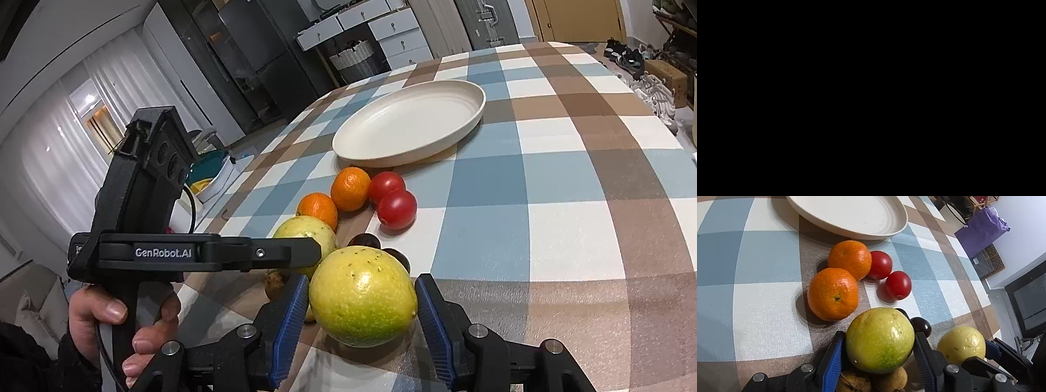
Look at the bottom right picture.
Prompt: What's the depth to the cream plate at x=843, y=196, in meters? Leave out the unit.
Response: 0.229

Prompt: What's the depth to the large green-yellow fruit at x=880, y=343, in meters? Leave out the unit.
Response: 0.096

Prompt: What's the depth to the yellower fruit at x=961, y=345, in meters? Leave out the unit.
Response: 0.124

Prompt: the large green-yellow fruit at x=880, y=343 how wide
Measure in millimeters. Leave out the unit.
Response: 45

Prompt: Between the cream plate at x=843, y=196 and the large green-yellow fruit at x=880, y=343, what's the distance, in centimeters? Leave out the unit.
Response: 22.9

